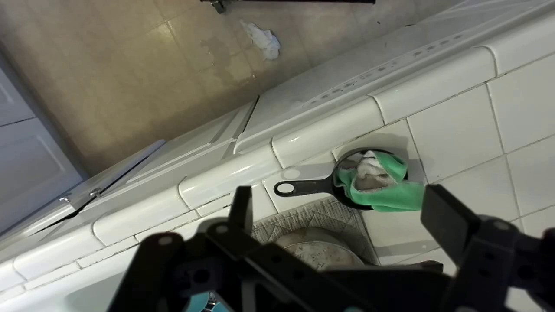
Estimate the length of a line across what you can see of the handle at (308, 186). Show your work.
Real span ≈ 8.6 cm
Edge pixels: (273, 188), (331, 185)
Span in the image = √((331 − 273)² + (188 − 185)²) = 58 px
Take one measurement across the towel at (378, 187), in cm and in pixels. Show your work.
Real span ≈ 8.0 cm
Edge pixels: (374, 209), (385, 152)
Span in the image = √((385 − 374)² + (209 − 152)²) = 58 px
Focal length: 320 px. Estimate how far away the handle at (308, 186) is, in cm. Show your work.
Depth = focal length × real span ÷ span in the image = 320 × 8.6 ÷ 58 = 47.4 cm
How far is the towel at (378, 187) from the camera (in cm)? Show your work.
Depth = focal length × real span ÷ span in the image = 320 × 8.0 ÷ 58 = 44.1 cm
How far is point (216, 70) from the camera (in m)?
1.337
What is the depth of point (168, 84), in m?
1.363
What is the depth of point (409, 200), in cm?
40.3
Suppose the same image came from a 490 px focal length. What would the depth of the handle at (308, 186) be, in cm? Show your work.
Depth = focal length × real span ÷ span in the image = 490 × 8.6 ÷ 58 = 72.7 cm
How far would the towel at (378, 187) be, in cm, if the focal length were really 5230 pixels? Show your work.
Depth = focal length × real span ÷ span in the image = 5230 × 8.0 ÷ 58 = 721.4 cm
